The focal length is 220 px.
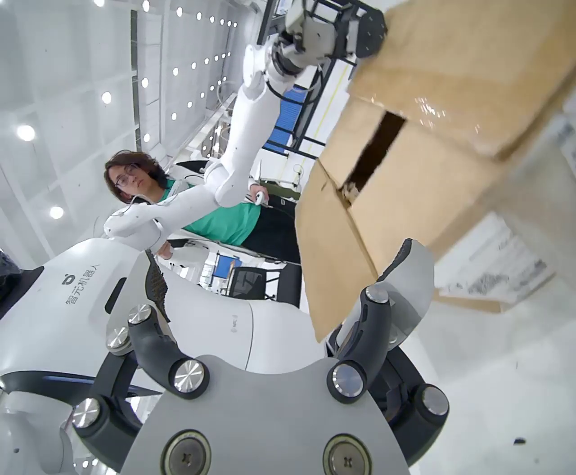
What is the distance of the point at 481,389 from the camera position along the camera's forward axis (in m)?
0.200

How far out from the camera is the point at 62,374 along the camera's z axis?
0.941 feet

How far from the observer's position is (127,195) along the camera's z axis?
42.18 inches

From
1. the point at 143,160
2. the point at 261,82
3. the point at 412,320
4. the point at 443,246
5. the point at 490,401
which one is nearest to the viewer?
the point at 412,320

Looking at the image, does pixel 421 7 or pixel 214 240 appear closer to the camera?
pixel 421 7

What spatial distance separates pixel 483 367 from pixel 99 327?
507 millimetres

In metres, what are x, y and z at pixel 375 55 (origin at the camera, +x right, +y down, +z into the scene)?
(0.141, -0.245, 0.281)

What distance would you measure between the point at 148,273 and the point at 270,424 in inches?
3.48

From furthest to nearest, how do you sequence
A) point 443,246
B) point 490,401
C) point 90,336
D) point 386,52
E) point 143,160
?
point 143,160 → point 90,336 → point 386,52 → point 490,401 → point 443,246

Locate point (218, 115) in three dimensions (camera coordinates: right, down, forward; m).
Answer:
(-1.594, -3.212, 5.966)

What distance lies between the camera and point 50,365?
28.1 centimetres

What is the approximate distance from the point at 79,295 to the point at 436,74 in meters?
0.527

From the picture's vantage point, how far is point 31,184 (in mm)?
2744

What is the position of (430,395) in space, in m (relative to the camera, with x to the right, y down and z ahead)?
(0.048, 0.050, 0.062)

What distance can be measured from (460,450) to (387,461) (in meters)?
0.293

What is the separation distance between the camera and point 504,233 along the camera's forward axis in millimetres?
135

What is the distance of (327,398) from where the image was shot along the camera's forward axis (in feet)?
0.176

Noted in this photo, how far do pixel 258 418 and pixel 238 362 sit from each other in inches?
15.87

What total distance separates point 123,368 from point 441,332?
336mm

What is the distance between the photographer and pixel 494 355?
0.651ft

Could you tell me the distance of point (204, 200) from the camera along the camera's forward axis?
24.32 inches

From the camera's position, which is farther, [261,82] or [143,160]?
[143,160]

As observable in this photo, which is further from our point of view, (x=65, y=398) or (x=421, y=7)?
(x=65, y=398)
